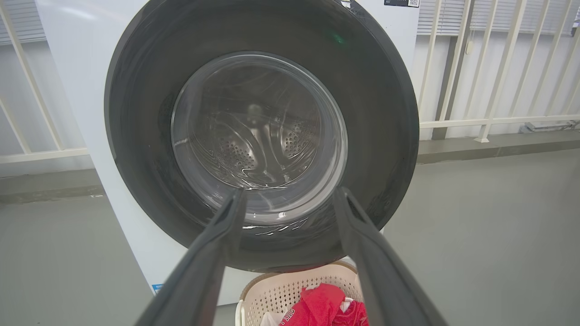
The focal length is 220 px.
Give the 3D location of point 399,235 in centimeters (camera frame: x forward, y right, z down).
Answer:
(89.5, 44.7, 25.6)

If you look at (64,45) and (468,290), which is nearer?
(64,45)

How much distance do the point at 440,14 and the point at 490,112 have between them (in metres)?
0.72

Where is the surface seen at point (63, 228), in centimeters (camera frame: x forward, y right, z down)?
(82.6, -90.0, 22.0)

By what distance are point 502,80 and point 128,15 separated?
184.3cm

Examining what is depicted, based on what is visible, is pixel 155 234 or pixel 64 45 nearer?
pixel 64 45

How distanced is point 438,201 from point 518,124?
998 millimetres

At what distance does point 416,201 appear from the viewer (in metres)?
1.13

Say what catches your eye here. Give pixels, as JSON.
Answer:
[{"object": "door", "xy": [371, 113]}]

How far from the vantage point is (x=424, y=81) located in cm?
133.3

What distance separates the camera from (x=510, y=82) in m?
1.31

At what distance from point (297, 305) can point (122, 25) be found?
64.9 cm

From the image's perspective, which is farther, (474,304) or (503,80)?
(503,80)

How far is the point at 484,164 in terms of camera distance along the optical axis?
152.3 cm

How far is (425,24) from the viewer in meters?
1.16

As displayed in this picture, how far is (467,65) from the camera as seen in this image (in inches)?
50.74

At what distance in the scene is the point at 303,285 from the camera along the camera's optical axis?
58.5 centimetres

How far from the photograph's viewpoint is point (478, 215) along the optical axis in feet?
3.39
